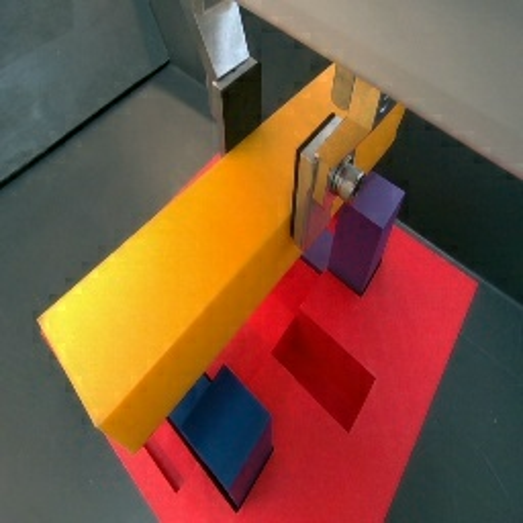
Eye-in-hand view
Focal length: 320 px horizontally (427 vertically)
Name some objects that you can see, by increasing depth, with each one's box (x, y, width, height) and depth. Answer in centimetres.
- blue block: [170, 368, 102, 141], 14.2 cm
- purple block: [329, 172, 76, 122], 20.0 cm
- red board with slots: [118, 229, 358, 294], 23.5 cm

